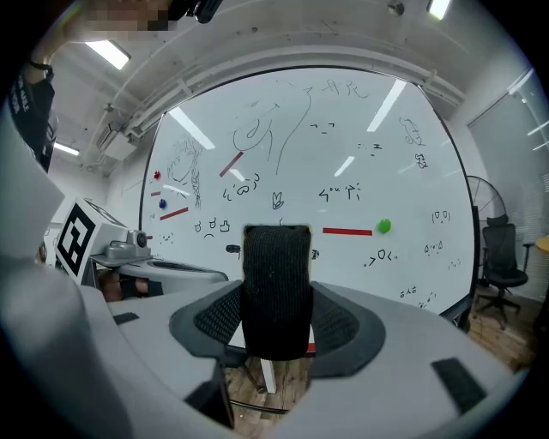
Depth to point 303,153, please.
1. 6.0 cm
2. 27.2 cm
3. 12.8 cm
=> 2
What's the z-distance of point 203,205 from the camera?
1. 9.9 cm
2. 30.0 cm
3. 17.2 cm
4. 5.6 cm
=> 2
Tell me how far into the scene point 325,165 sits, measured from the camera.
1. 6.4 cm
2. 13.0 cm
3. 26.1 cm
4. 52.6 cm
=> 3
The board @ 344,153 closer than 10 cm to the lens?
1. Yes
2. No
=> 2
From this vantage point, how far off is point 226,333?
1. 18.1 cm
2. 7.4 cm
3. 11.6 cm
=> 2
